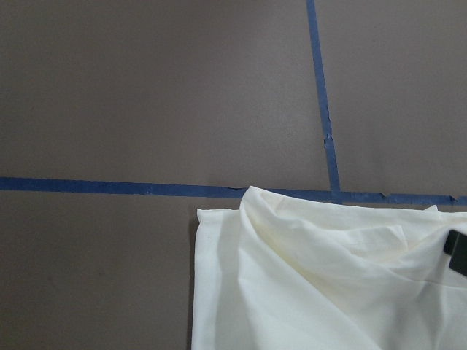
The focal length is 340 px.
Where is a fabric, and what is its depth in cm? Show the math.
Location: (295, 273)
Edge pixels: (195, 268), (449, 268)
Size in pixels = 449 - 195 = 254 px
Physical size ≈ 21.7 cm
Depth = focal length × physical size / size in pixels = 340 × 21.7 / 254 = 29.0 cm
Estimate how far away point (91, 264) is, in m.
0.251
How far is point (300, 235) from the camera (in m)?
0.271
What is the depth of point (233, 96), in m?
0.323
